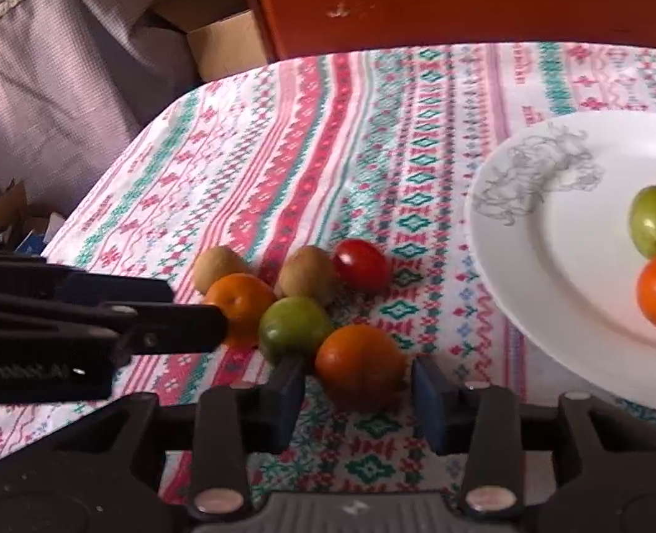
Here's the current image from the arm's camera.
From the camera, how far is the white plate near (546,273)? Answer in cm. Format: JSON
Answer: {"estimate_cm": 17.7}
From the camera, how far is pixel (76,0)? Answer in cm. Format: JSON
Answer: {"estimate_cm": 39.8}
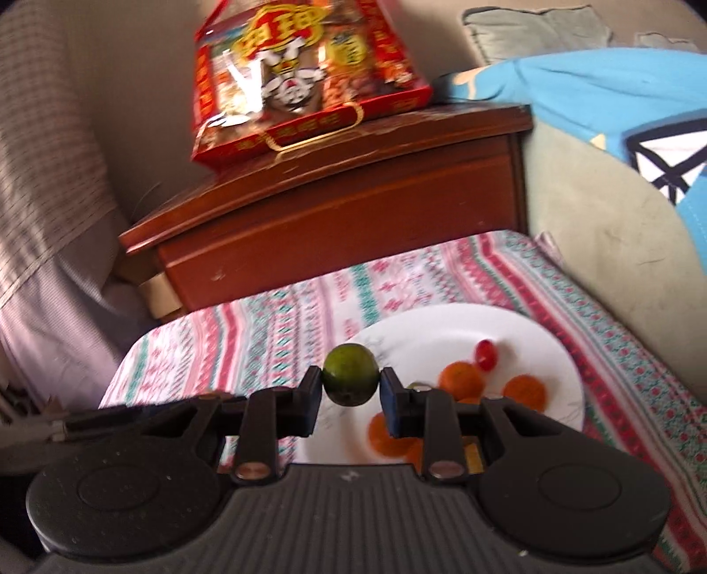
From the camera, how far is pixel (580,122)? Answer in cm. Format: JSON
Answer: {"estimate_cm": 20.9}
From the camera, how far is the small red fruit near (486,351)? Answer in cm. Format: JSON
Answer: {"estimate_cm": 22.9}
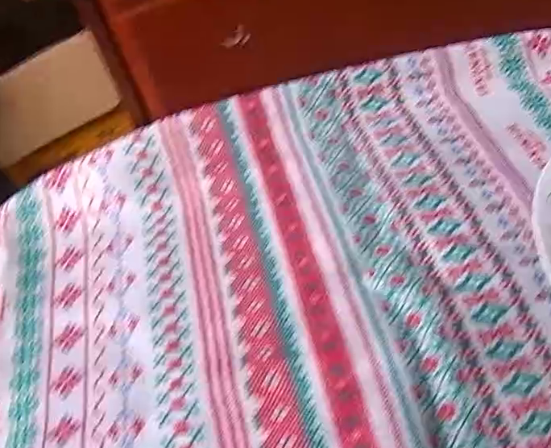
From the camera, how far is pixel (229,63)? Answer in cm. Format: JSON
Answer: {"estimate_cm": 34.0}
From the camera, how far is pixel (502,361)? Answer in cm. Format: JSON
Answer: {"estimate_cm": 22.2}
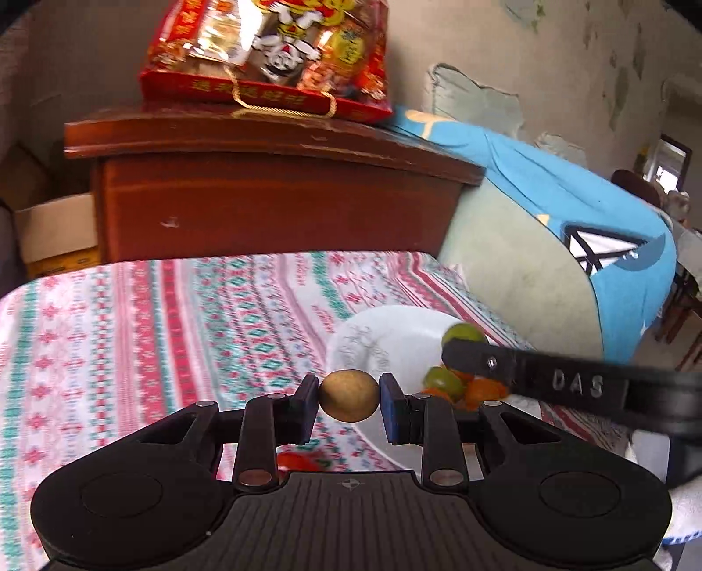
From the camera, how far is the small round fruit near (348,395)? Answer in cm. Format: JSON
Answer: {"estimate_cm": 13.2}
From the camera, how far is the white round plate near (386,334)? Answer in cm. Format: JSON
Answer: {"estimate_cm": 31.1}
